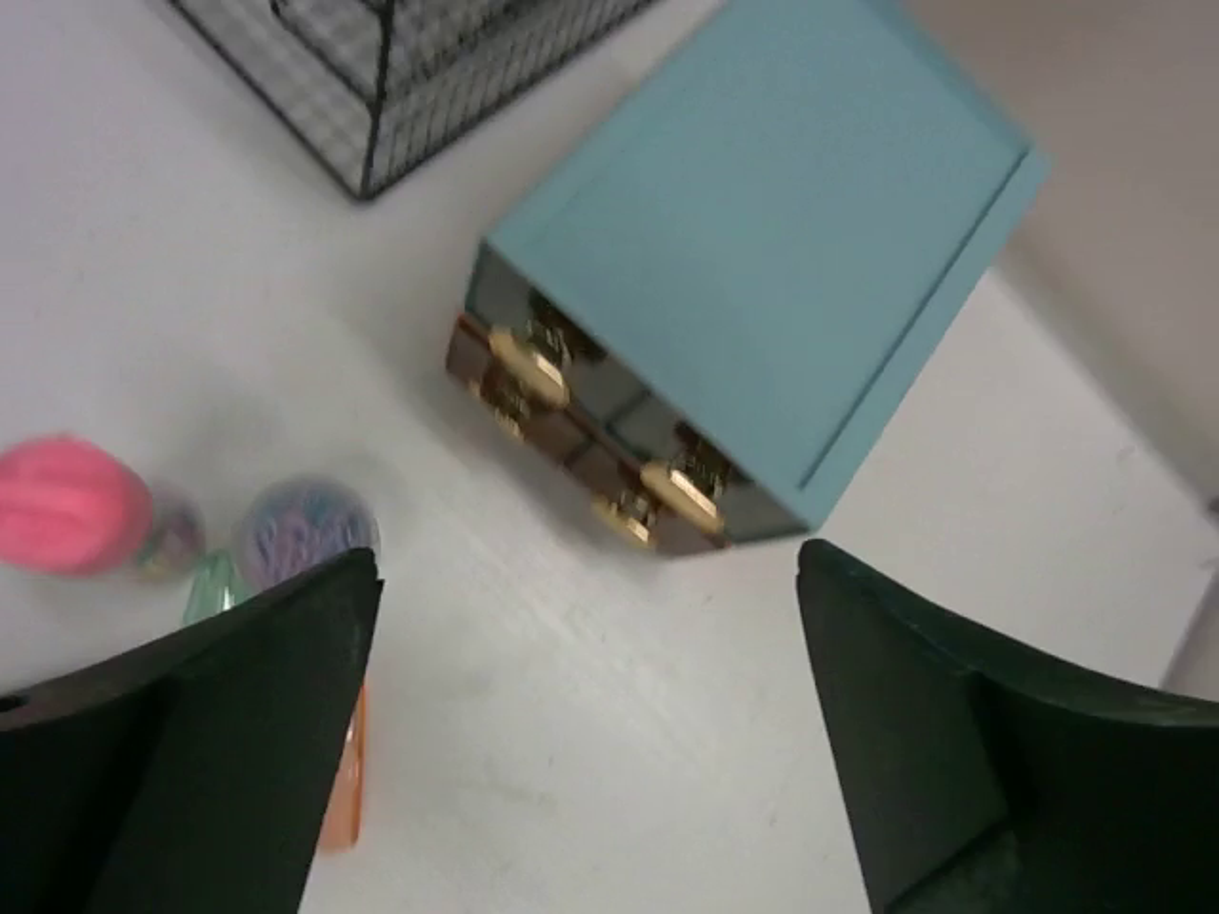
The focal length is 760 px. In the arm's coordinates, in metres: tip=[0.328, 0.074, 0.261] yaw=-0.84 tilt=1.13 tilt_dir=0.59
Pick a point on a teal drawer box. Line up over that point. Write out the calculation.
Teal drawer box: pixel (738, 275)
Spot straight below the gripper: (463, 612)
Offset right in the picture ≈ 0.085 m
Offset up in the picture ≈ 0.121 m
Picture right, in the arm's axes = (cos(yaw), sin(yaw)) = (cos(-0.84), sin(-0.84)) = (0.667, -0.745)
Picture up, in the arm's axes = (-sin(yaw), cos(yaw)) = (0.745, 0.667)
Move = offset right * picture right + offset up * picture up = 0.085 * (0.667, -0.745) + 0.121 * (0.745, 0.667) = (0.147, 0.017) m
New position = tip + move = (0.328, 0.074) + (0.147, 0.017) = (0.475, 0.091) m
Distance to move = sqrt(0.147^2 + 0.017^2) = 0.148 m
Already lined up (within 0.02 m)? 0.148 >= 0.02, so no
